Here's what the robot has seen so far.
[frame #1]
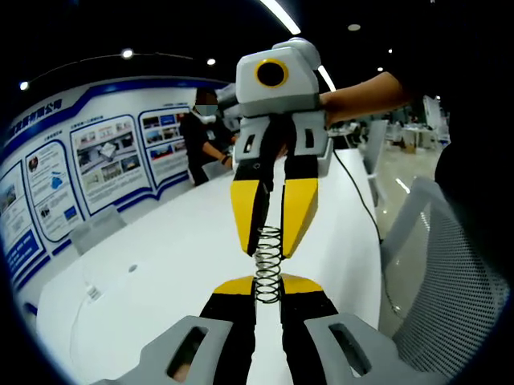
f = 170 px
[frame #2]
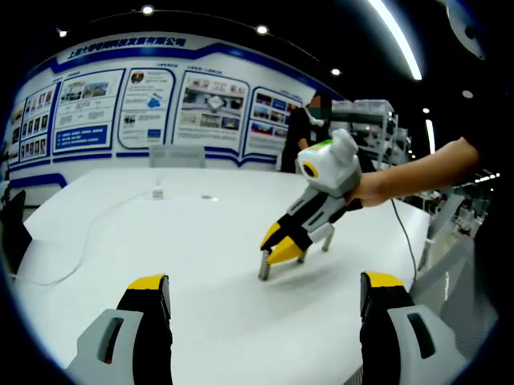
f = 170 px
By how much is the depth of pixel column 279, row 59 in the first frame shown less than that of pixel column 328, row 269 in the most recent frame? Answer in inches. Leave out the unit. 7.4
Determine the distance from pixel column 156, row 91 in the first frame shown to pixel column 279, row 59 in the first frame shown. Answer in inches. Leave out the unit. 108.8
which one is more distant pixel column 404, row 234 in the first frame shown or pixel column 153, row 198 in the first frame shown pixel column 153, row 198 in the first frame shown
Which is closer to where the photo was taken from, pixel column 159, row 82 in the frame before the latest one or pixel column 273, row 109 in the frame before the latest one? pixel column 273, row 109 in the frame before the latest one
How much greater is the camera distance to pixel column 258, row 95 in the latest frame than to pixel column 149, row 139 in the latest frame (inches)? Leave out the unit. 20.2
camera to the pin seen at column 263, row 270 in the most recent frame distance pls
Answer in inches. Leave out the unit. 9.6
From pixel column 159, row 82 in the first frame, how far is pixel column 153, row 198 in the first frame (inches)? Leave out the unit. 71.3
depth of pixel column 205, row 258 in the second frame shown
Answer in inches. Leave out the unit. 10.8
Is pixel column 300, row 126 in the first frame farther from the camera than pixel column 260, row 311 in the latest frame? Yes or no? no
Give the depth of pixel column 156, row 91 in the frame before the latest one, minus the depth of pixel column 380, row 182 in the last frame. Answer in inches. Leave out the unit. 63.7
